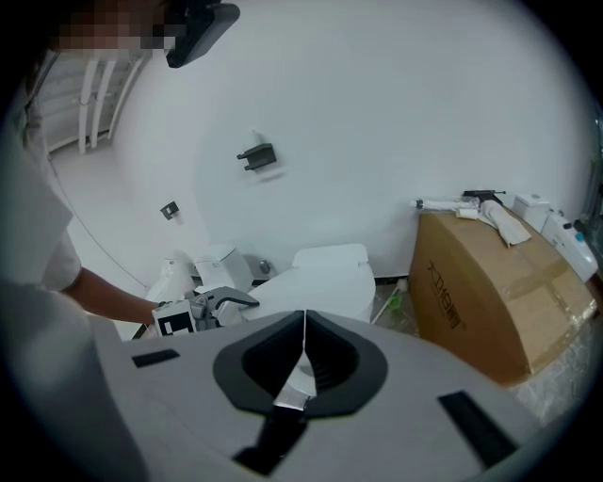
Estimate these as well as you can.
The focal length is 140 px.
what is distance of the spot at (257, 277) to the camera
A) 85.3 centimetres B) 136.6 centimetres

B) 136.6 centimetres

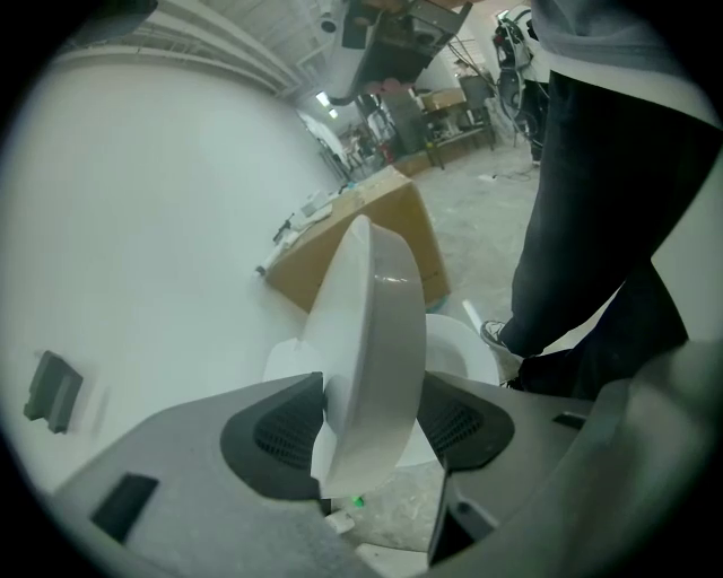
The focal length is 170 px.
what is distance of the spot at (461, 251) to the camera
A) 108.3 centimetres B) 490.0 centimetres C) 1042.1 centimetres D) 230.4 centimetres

A) 108.3 centimetres

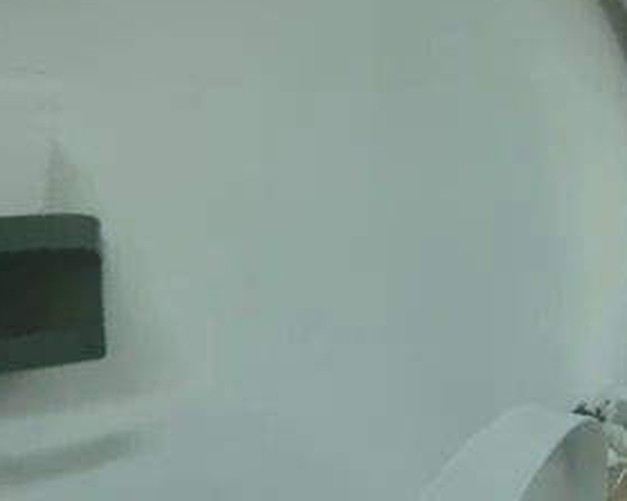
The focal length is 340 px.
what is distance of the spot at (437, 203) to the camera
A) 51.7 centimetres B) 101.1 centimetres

A) 51.7 centimetres

